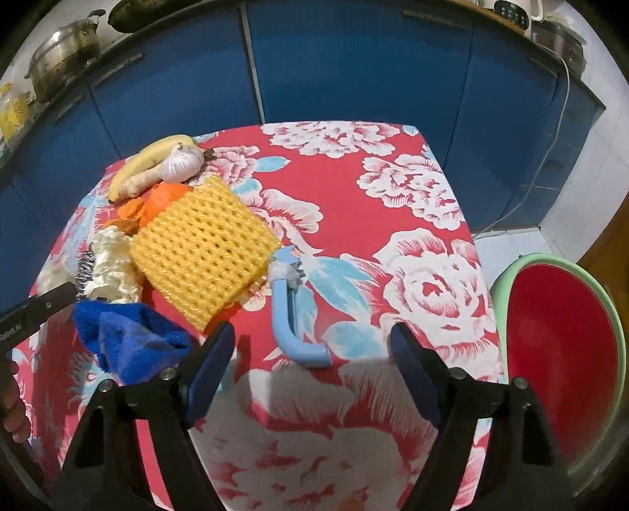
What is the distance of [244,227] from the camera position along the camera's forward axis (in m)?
0.148

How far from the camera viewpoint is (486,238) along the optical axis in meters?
0.818

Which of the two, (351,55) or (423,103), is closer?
(351,55)

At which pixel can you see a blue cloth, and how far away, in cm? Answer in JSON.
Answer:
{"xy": [126, 338], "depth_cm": 9.9}

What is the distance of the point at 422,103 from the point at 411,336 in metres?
0.538

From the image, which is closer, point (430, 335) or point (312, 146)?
point (430, 335)

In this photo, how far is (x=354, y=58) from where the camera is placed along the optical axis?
33.9 cm

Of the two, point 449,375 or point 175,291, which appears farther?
point 175,291

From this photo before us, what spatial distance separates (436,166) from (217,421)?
293 millimetres

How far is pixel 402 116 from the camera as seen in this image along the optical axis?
446 millimetres

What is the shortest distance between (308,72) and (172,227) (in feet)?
1.370

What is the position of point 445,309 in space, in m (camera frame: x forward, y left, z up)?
(0.135, -0.084, -0.031)

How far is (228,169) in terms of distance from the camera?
24.3 centimetres

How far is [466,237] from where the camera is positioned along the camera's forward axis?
0.166 m

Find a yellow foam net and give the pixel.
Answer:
(205, 252)

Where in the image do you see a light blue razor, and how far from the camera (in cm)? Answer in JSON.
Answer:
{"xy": [291, 318], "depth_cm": 13.3}

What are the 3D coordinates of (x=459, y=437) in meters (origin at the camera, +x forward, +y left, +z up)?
(0.043, -0.039, -0.048)

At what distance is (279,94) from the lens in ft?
1.302

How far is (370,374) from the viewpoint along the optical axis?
11.8 centimetres

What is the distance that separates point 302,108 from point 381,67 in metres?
0.189
